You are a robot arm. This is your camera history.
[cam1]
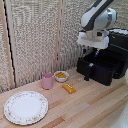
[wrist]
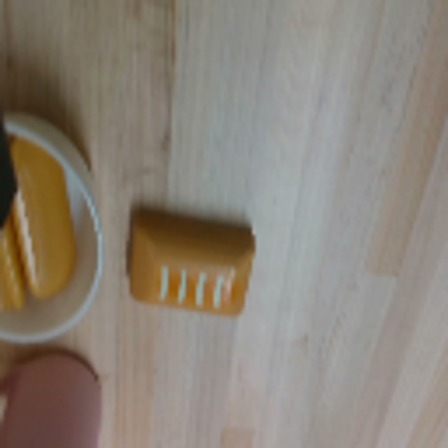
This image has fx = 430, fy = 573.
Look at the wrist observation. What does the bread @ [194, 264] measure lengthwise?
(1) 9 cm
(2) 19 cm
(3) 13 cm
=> (1)
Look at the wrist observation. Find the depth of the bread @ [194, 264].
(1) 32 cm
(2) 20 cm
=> (1)
